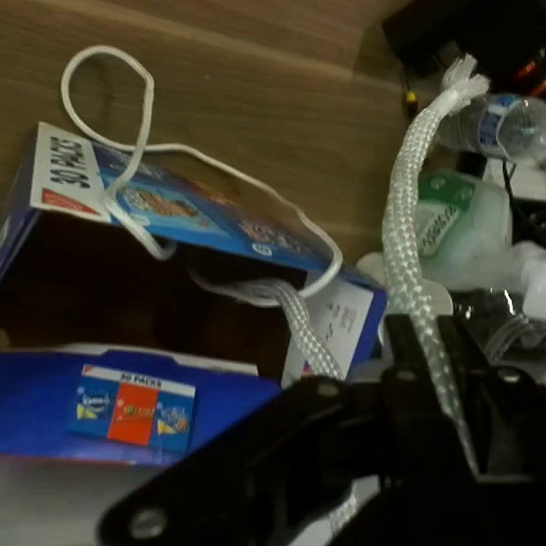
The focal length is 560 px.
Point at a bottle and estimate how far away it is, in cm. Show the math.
Position in the image: (513, 127)
Opposite edges: (510, 161), (525, 97)
Size in pixels = √((525 - 510)² + (161 - 97)²) = 66 px
True size ≈ 6.1 cm
Distance = focal length · true size / size in pixels = 560 · 6.1 / 66 = 51.8 cm
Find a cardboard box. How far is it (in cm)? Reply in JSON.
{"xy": [74, 287], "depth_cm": 53.9}
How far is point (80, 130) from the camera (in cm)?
48.9
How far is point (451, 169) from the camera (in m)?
0.641
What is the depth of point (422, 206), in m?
0.581
